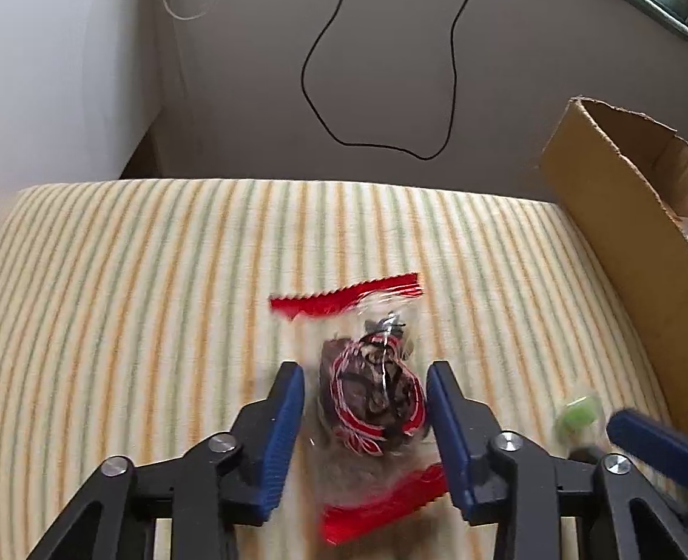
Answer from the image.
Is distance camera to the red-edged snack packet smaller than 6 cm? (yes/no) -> no
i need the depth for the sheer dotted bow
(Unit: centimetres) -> This photo doesn't show any sheer dotted bow.
